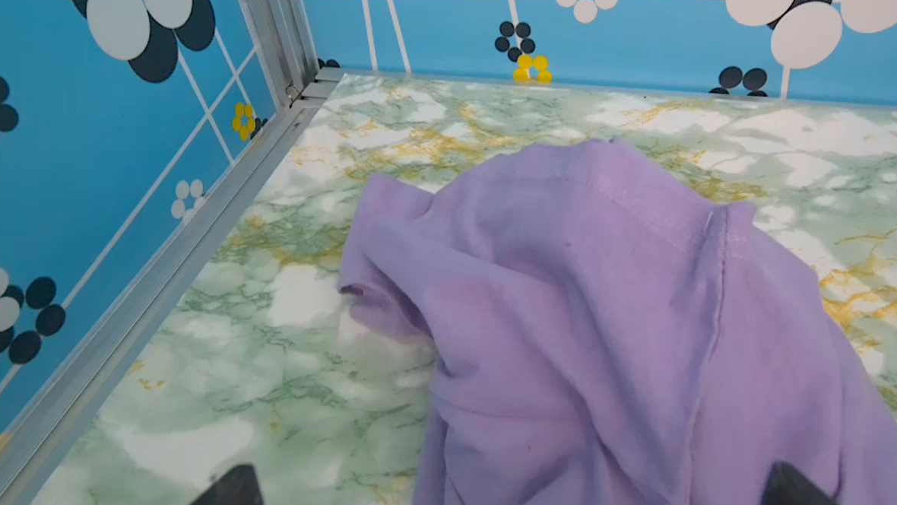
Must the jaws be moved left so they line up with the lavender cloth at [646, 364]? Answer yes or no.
no
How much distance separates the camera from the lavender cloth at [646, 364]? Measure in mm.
roughly 189 mm
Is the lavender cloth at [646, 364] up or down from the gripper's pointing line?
down
